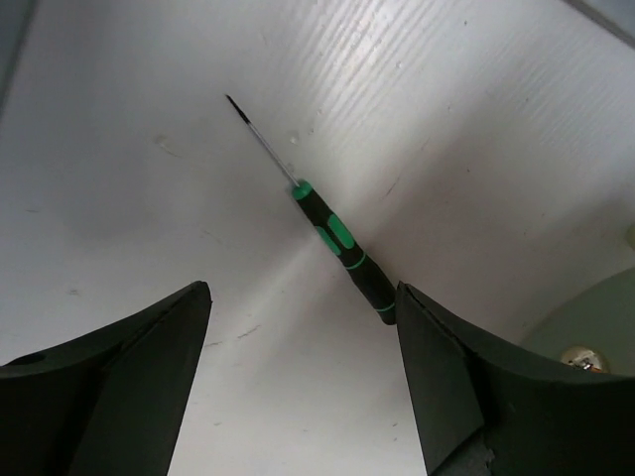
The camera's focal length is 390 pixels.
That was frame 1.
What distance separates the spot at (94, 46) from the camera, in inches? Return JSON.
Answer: {"value_in": 5}
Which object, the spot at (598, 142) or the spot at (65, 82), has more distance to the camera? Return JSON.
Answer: {"value": "spot at (598, 142)"}
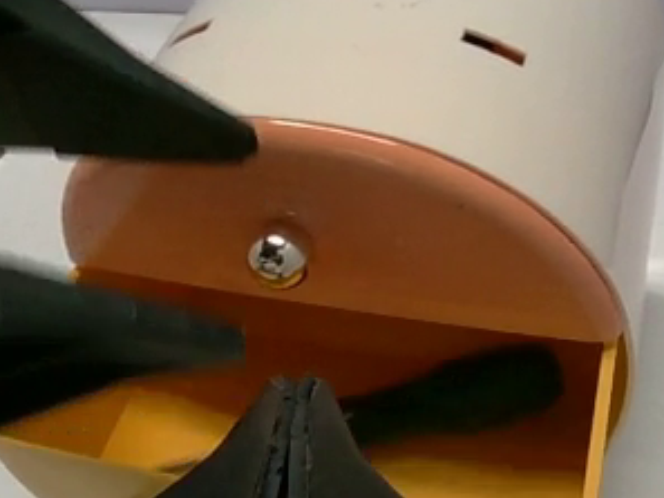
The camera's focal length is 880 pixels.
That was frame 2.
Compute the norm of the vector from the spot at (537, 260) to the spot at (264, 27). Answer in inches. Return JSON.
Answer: {"value_in": 5}
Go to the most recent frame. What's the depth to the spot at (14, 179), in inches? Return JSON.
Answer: {"value_in": 27}
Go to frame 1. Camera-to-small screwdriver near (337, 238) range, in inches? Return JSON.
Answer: {"value_in": 8}
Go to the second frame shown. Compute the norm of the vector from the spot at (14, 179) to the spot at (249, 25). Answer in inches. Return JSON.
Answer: {"value_in": 17}
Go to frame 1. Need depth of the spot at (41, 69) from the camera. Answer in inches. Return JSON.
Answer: {"value_in": 5}
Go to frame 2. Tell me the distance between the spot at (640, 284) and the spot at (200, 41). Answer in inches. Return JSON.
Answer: {"value_in": 7}
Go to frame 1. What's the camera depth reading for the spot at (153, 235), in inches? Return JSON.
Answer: {"value_in": 7}
